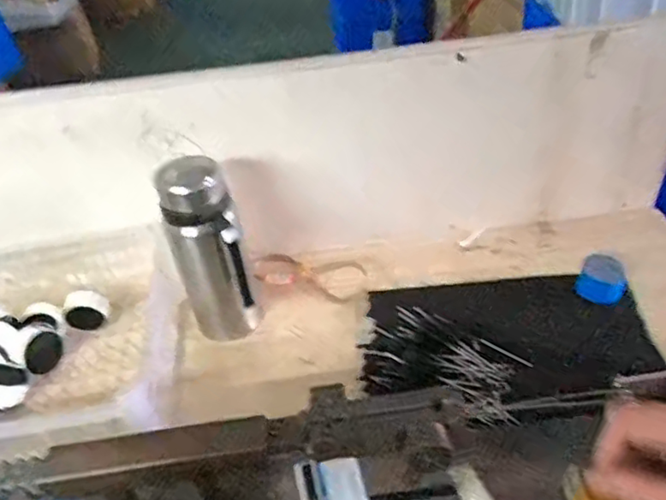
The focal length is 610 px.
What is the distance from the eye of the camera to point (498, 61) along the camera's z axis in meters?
0.674

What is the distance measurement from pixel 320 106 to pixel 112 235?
0.981 ft

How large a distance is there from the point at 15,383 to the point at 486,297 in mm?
535

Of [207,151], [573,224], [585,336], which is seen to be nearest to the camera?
[585,336]

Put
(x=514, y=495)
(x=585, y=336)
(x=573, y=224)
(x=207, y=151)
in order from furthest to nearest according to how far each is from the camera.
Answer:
(x=573, y=224), (x=207, y=151), (x=585, y=336), (x=514, y=495)

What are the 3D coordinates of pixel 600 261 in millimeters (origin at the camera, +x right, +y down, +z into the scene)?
(314, 13, 697)

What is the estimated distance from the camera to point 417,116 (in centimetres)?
73.2

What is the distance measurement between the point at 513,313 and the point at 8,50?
7.528ft

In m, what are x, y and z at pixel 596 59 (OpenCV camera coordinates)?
(0.294, -0.213, 0.671)

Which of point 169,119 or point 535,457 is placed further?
point 169,119

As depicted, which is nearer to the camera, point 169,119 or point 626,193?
point 169,119

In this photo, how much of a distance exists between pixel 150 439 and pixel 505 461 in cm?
28.9

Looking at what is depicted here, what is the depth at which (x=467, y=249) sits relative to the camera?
2.644ft

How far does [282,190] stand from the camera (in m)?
0.785

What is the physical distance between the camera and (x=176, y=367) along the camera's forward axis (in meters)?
0.698

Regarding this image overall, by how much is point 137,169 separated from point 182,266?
133 millimetres

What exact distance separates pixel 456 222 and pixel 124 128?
0.434 metres

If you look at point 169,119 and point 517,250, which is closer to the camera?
point 169,119

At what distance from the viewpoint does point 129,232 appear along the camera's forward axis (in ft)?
2.472

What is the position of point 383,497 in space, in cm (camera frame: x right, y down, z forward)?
(4.3, 20.9, 50.8)

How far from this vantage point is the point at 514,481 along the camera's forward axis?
1.644ft

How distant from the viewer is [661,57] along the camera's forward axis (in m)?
0.660

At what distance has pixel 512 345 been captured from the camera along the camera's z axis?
651 millimetres
